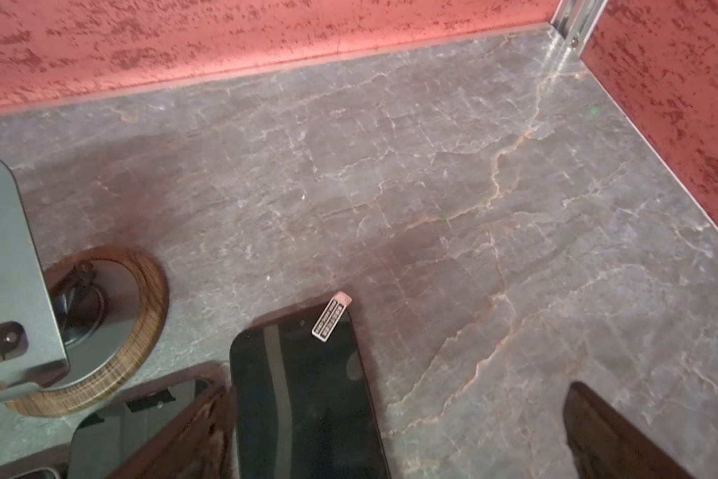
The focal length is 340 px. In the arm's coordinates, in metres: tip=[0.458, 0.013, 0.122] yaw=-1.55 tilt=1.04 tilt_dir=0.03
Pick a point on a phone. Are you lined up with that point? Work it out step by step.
Phone: at (314, 475)
Where the gripper would land if lowered straight down: (390, 426)
Error right in the image ≈ -0.038 m
Error up in the image ≈ -0.020 m
Image right, in the arm's axes = (cos(yaw), sin(yaw)) = (cos(-1.55), sin(-1.55)) = (0.021, -1.000)
Image up, in the arm's axes = (-sin(yaw), cos(yaw)) = (1.000, 0.021)
Move = error right × image right + error up × image up = -0.038 × (0.021, -1.000) + (-0.020) × (1.000, 0.021) = (-0.021, 0.038) m
Target = tip + move = (0.458, 0.013) + (-0.021, 0.038) = (0.437, 0.051) m
Distance to move = √((-0.021)² + 0.038²) = 0.043 m
Lined up (within 0.02 m)? 0.043 ≥ 0.02, so no
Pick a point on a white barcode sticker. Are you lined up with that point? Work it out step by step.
White barcode sticker: at (342, 300)
Where the gripper would land if lowered straight down: (390, 426)
Error right in the image ≈ -0.030 m
Error up in the image ≈ 0.062 m
Image right, in the arm's axes = (cos(yaw), sin(yaw)) = (cos(-1.55), sin(-1.55)) = (0.021, -1.000)
Image up, in the arm's axes = (-sin(yaw), cos(yaw)) = (1.000, 0.021)
Move = error right × image right + error up × image up = -0.030 × (0.021, -1.000) + 0.062 × (1.000, 0.021) = (0.061, 0.031) m
Target = tip + move = (0.458, 0.013) + (0.061, 0.031) = (0.519, 0.044) m
Distance to move = √(0.061² + 0.031²) = 0.068 m
Lined up (within 0.02 m)? 0.068 ≥ 0.02, so no
